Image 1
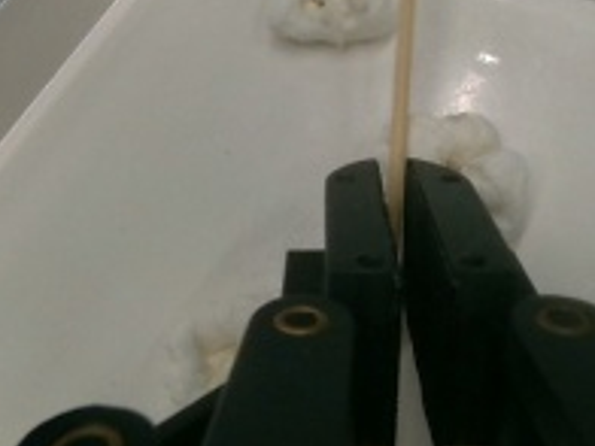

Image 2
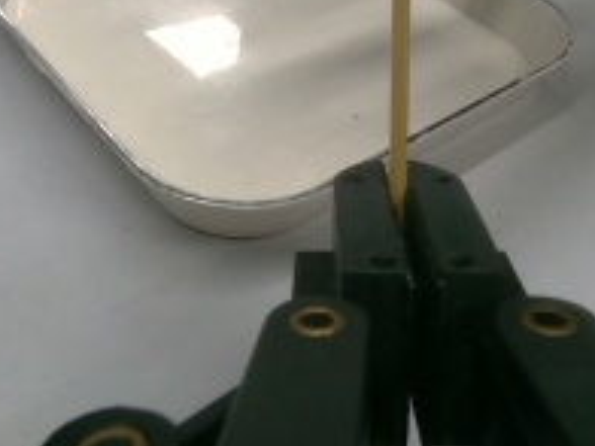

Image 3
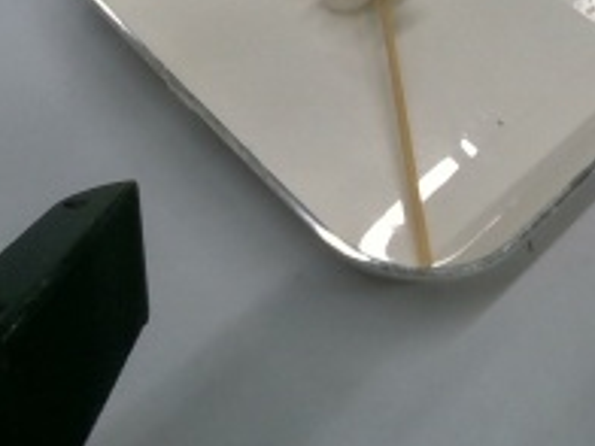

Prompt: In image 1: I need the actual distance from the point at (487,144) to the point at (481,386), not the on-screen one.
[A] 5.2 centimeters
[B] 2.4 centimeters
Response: [A] 5.2 centimeters

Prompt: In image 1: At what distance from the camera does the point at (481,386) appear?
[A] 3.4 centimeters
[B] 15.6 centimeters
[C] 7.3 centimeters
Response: [C] 7.3 centimeters

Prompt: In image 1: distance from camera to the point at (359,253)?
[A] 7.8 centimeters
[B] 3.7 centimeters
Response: [A] 7.8 centimeters

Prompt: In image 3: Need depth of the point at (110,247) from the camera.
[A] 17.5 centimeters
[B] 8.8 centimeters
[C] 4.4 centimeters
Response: [B] 8.8 centimeters

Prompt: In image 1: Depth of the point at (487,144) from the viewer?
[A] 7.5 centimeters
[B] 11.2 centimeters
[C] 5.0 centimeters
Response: [B] 11.2 centimeters

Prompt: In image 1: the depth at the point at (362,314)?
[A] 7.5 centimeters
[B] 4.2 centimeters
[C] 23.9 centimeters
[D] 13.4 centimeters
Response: [A] 7.5 centimeters

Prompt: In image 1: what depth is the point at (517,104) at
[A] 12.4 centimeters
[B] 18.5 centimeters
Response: [A] 12.4 centimeters

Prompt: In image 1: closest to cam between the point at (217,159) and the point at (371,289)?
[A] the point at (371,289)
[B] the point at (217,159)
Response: [A] the point at (371,289)

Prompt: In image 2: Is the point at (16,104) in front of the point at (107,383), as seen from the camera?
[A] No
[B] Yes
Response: [A] No

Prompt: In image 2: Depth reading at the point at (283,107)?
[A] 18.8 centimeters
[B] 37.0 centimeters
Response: [A] 18.8 centimeters

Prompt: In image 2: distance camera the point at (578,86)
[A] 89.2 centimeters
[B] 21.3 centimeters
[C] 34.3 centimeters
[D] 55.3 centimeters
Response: [B] 21.3 centimeters

